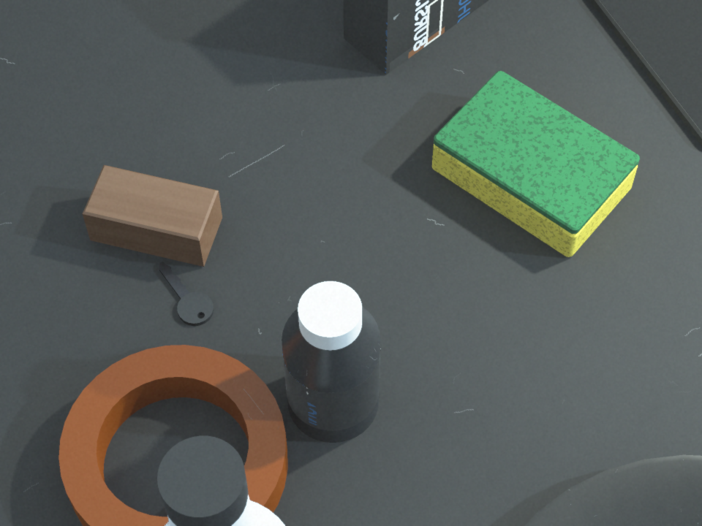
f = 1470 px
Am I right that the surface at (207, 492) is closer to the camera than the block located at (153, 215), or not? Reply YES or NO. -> YES
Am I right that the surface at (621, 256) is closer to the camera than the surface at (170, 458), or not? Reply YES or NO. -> NO
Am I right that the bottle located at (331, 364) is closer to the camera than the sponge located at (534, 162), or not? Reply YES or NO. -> YES
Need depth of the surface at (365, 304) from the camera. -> About 801 millimetres.
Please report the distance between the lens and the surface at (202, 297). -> Maybe 801 millimetres.
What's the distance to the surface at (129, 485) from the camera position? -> Depth: 747 millimetres.
